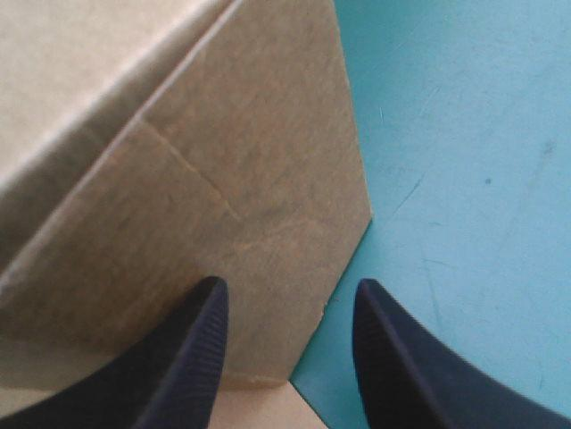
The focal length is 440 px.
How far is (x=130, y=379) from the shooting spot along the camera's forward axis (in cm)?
7.2

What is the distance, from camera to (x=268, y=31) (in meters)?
0.094

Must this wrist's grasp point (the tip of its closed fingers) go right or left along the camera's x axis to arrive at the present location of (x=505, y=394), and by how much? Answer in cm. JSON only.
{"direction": "right", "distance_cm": 3.3}

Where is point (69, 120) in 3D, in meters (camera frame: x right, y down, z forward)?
(-0.034, -0.011, 0.070)

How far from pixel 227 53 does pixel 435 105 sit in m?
0.208

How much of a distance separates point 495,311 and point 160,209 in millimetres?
192

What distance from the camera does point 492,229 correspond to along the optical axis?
0.235 m

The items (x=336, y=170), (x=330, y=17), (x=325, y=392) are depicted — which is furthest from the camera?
(x=325, y=392)

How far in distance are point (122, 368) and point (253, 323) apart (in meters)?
0.090

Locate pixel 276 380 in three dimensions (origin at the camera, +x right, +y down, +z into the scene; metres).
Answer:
(-0.004, 0.092, 0.218)

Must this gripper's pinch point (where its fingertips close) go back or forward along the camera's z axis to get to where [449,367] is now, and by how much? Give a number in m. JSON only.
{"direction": "back", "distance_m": 0.045}

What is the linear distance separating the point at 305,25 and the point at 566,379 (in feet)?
0.668

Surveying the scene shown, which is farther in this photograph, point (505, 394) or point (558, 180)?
point (558, 180)

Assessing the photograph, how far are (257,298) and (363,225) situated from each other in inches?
4.03

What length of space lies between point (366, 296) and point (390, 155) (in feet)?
0.554

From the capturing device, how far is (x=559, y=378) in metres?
0.205

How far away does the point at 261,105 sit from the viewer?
104 millimetres

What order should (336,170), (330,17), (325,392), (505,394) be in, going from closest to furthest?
(505,394), (330,17), (336,170), (325,392)

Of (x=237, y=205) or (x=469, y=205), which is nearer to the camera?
(x=237, y=205)

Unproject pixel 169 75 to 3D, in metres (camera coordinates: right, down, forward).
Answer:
(-0.020, -0.021, 0.078)

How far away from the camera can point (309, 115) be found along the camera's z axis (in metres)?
0.127

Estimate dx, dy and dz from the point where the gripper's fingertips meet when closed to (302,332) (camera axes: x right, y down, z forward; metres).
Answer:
(0.008, 0.038, 0.100)

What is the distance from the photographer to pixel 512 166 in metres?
0.244

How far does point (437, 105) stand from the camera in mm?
266

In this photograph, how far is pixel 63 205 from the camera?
0.073 metres

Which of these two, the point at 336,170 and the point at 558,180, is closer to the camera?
the point at 336,170

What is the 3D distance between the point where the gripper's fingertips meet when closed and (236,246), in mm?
23
